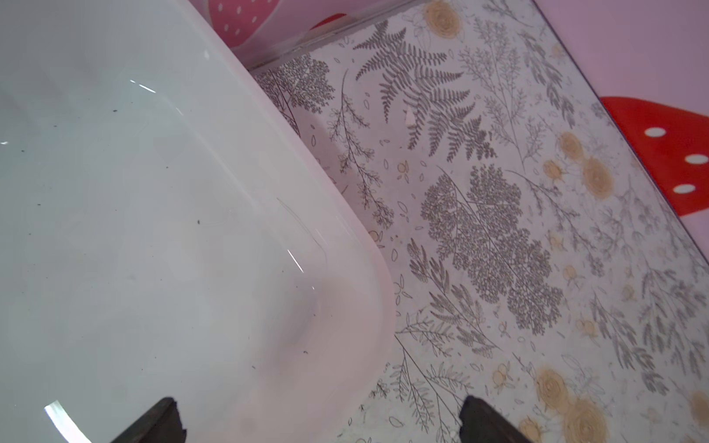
### When you look at this photo, can you tell me which of the two, point (672,156) or point (587,221), is positioned farther away from the camera that took it?
Point (672,156), by depth.

### Distance, point (598,434) to point (90,411)? (Unit: cm)
That's roughly 36.9 cm.

### I'd like to know which is nearer the camera: point (206,211) or point (598,434).
Point (206,211) is nearer the lens.

### Point (650,307): less than 50 cm from camera? True or false?
true

### How far does the camera sit from point (417,119)? (Unit: cm)
Roughly 27.2 cm.

